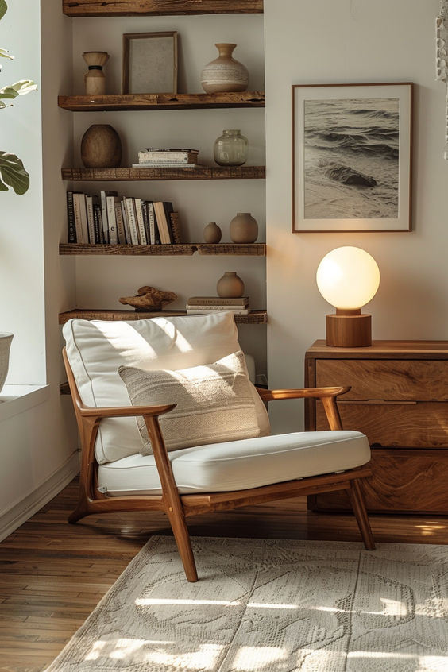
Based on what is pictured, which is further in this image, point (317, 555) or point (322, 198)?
point (322, 198)

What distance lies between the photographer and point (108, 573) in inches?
113

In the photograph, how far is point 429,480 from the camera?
343 cm

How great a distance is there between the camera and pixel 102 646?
2.32 meters

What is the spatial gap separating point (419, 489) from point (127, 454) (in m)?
1.27

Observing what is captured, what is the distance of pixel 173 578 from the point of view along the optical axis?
9.20 feet

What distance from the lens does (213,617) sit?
250 cm

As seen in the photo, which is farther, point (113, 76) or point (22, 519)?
point (113, 76)

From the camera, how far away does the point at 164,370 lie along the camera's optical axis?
3.19 meters

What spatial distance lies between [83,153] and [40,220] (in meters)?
0.51

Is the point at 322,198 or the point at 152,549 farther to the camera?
the point at 322,198

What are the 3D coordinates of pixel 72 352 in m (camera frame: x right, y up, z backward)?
(-0.61, -0.07, -3.25)

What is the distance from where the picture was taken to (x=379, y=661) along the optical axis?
7.31 feet

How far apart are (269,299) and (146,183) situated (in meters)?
0.90

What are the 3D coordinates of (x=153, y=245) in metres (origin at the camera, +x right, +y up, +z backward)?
(-0.35, 0.44, -3.97)

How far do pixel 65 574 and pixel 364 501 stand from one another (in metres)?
1.18

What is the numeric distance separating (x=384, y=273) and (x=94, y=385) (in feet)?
5.06

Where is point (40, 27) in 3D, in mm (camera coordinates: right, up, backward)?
(-840, 1410, -3689)

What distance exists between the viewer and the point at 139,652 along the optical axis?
7.52 ft

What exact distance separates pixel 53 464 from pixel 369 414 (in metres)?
1.53

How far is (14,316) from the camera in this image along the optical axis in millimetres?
3812
